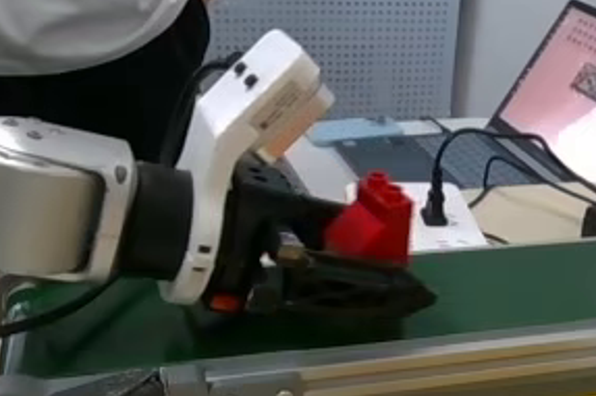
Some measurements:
<question>Can the hand, opened 3 inches, get around the block?</question>
<answer>yes</answer>
